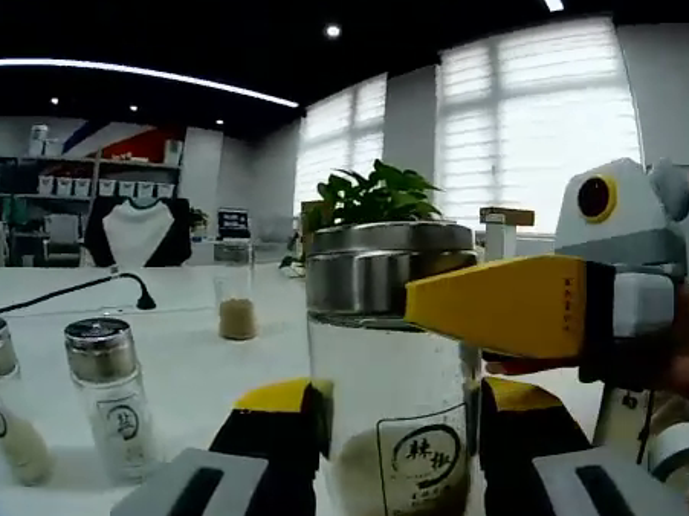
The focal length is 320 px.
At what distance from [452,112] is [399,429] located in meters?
2.905

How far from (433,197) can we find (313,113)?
241.4 centimetres

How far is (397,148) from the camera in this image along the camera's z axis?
116.31 inches

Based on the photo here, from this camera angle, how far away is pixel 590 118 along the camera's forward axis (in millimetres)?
1609

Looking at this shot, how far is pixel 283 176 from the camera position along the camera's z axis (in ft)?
15.487

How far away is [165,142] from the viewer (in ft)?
14.370

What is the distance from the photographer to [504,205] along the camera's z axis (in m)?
2.196

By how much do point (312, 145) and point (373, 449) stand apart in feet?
14.438

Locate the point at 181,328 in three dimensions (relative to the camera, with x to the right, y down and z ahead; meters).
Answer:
(-0.240, 0.103, 0.416)

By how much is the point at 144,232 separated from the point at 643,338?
4.369 ft

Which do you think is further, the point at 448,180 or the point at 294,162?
the point at 294,162

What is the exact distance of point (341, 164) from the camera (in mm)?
3686

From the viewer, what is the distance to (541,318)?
0.063 metres

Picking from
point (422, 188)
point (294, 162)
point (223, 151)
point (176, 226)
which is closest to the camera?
point (422, 188)

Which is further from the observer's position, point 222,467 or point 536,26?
point 536,26

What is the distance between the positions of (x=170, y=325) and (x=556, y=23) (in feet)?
9.921

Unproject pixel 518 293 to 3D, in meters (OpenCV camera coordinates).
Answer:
(0.038, 0.008, 0.063)

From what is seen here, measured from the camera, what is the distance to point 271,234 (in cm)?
261.9

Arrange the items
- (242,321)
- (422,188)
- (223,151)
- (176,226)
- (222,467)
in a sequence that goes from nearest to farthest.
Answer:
(222,467), (242,321), (422,188), (176,226), (223,151)

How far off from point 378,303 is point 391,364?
17 mm

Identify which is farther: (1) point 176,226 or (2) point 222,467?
(1) point 176,226

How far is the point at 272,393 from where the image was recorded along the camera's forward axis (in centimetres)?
10.1

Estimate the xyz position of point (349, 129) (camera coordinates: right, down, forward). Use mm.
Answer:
(19, -1512, 3583)
